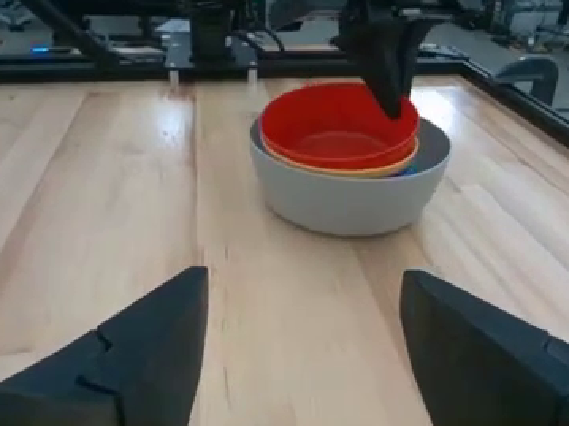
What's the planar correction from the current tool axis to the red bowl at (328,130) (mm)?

43 to the right / 48 down

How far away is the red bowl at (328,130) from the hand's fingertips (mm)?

356

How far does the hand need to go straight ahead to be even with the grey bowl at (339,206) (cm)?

24.9

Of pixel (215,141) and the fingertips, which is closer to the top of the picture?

pixel (215,141)

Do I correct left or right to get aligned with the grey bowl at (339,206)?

right

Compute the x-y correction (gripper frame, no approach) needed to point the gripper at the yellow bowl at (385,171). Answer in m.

0.074 to the right / 0.056 down

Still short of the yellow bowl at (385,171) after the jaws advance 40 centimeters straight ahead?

no

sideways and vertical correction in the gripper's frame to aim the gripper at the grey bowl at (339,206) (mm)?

41 to the right / 80 down

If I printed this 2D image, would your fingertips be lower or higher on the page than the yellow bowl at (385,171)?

lower

